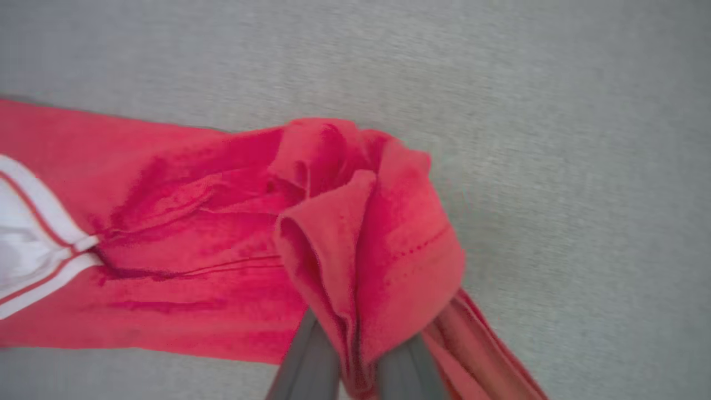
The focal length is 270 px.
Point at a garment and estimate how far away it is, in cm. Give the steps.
Location: (184, 231)
Edge pixels: (265, 362), (279, 126)
Size in pixels = √((279 - 265)² + (362 - 126)²) = 236 px
Physical size ≈ 12.9 cm
Distance = focal length × physical size / size in pixels = 270 × 12.9 / 236 = 14.8 cm
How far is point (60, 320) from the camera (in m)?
0.15
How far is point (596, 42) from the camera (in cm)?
17.7
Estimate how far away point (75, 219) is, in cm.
15.0
